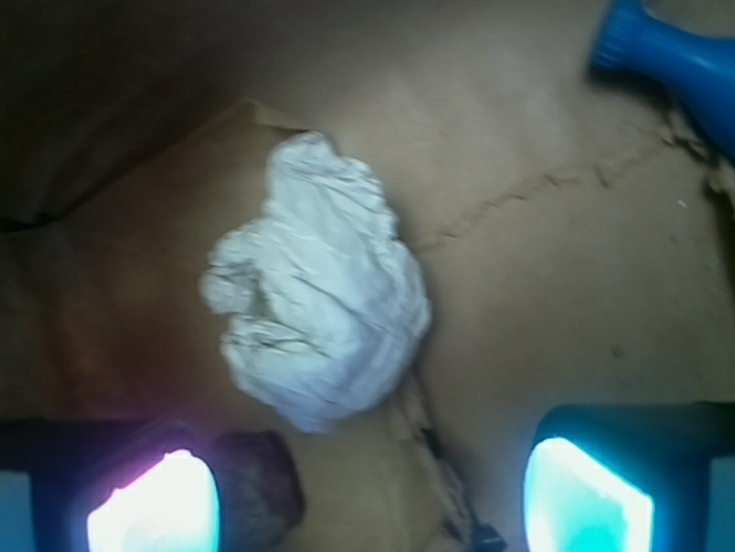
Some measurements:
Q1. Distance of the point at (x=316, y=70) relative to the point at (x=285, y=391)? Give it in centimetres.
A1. Approx. 9.2 cm

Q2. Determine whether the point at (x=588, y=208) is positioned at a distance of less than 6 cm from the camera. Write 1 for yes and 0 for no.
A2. 0

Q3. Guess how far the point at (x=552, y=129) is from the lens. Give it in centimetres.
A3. Approx. 12.4 cm

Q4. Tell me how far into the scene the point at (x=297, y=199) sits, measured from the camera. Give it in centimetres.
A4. Approx. 9.6 cm

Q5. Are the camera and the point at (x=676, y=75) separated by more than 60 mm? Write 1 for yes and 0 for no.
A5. 1

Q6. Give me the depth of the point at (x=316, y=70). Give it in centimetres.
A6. Approx. 12.8 cm

